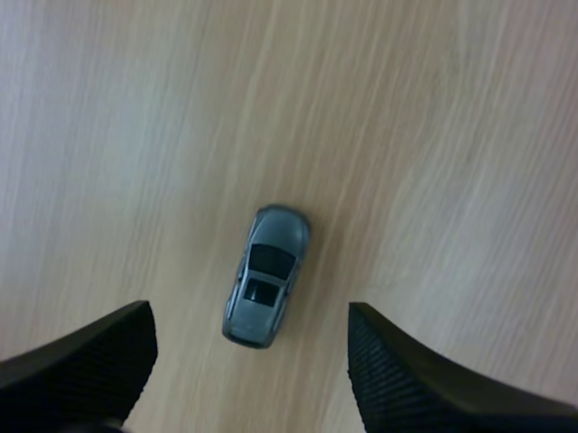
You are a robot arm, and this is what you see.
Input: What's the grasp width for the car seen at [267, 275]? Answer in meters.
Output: About 0.026m, judging by the image.
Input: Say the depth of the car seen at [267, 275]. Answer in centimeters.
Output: About 15.6cm from the camera.
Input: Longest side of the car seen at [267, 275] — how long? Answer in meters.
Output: Roughly 0.067m.
